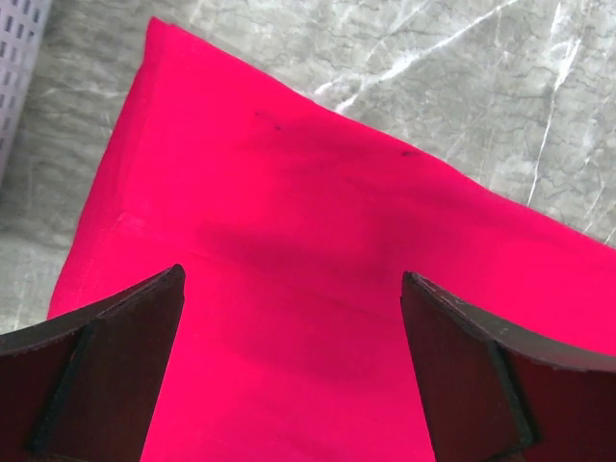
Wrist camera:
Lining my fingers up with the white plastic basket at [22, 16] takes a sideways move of 12.6cm left.
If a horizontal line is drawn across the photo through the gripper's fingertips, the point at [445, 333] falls below it.
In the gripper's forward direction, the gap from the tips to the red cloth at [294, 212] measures 7.1cm.
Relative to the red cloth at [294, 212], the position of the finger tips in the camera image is lower.
